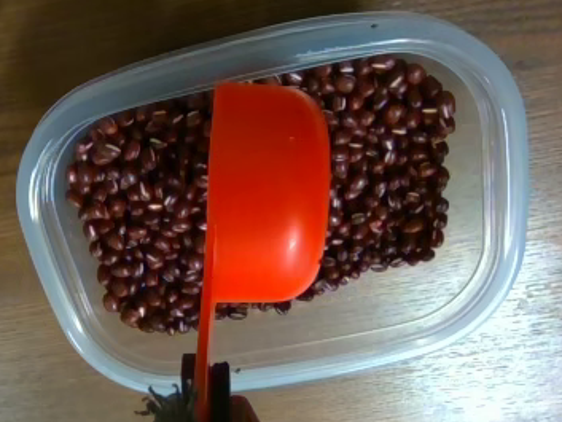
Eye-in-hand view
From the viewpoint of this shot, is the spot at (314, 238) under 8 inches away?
yes
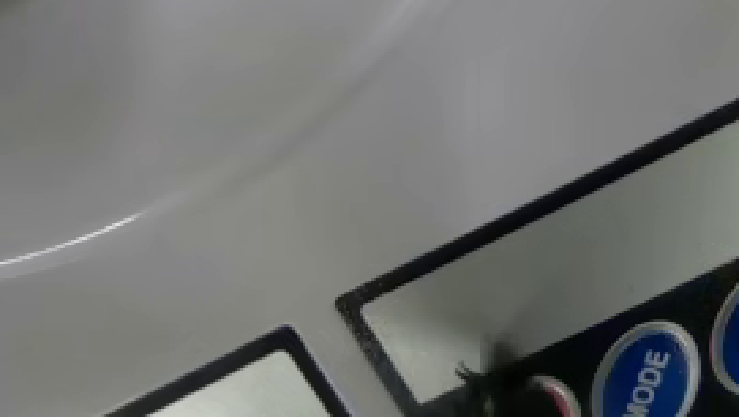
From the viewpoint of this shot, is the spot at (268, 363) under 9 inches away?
yes
